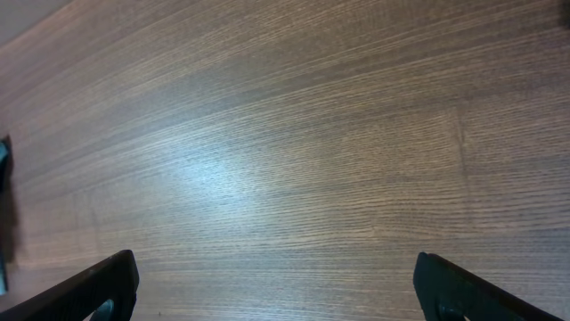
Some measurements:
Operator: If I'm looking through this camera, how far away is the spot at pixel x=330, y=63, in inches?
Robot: 10.6 inches
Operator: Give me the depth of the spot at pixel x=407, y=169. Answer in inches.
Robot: 9.5 inches
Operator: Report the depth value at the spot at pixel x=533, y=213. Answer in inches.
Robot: 8.2 inches
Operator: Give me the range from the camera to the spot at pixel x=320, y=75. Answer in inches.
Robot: 10.7 inches
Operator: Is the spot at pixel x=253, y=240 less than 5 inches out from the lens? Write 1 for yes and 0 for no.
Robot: 0
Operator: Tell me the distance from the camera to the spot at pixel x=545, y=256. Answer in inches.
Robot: 8.1 inches
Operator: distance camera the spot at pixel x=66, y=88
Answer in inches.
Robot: 16.5 inches
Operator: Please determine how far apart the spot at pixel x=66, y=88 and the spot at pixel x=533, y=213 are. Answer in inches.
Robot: 22.1 inches
